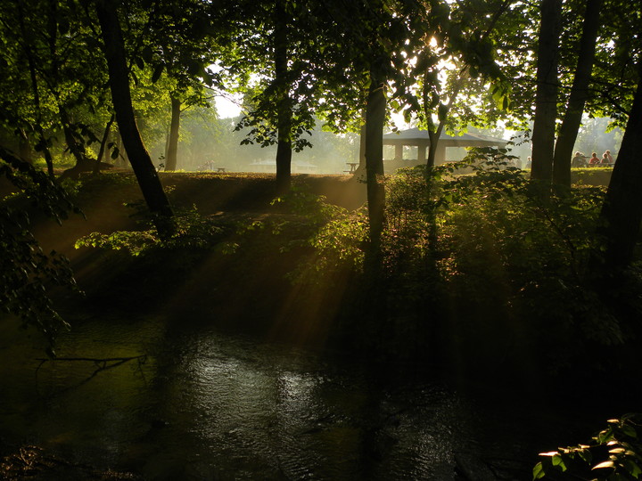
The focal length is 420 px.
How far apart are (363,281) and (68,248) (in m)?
10.4

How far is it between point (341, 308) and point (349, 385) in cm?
227

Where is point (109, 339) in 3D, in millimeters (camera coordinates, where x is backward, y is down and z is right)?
(-8445, 1998, -4257)

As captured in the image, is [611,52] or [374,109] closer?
[374,109]

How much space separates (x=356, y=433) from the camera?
552 cm

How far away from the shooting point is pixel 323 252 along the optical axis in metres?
9.70

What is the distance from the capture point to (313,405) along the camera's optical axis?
6.19 m

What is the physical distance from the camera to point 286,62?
1464cm

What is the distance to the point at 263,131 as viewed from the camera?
10055 mm

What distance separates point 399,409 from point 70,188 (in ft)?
41.8

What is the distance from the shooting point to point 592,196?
6.41m

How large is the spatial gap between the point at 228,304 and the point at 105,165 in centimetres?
1429

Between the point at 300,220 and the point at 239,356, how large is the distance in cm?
543

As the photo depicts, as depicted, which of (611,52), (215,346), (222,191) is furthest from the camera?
(222,191)

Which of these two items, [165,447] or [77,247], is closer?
[165,447]

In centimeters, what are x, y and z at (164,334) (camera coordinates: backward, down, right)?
(-891, 199, -332)

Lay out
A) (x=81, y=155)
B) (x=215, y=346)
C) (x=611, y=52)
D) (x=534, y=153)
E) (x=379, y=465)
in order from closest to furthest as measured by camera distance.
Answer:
1. (x=81, y=155)
2. (x=379, y=465)
3. (x=215, y=346)
4. (x=534, y=153)
5. (x=611, y=52)

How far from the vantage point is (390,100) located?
3.78 meters

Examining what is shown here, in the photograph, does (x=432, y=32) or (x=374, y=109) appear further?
(x=374, y=109)

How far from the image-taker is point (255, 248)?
11.6 m

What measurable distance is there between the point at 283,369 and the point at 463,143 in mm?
26304

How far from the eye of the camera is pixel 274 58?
1473 cm

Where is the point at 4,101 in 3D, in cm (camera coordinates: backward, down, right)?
(-589, -194, -443)
